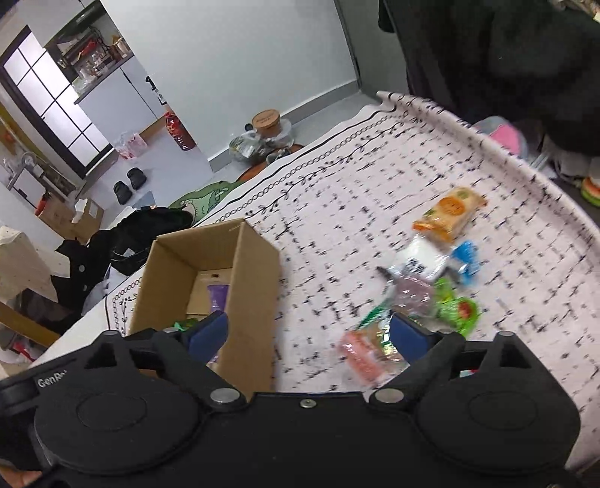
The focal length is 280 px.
Prompt: Any white packet in view? True or false?
Response: true

Prompt: As seen in the photo, which lies farther from the camera: the spot at pixel x=396, y=252 or the spot at pixel x=89, y=235? Answer in a sentence.
Response: The spot at pixel x=89, y=235 is further.

Prompt: box visible? True or false?
Response: true

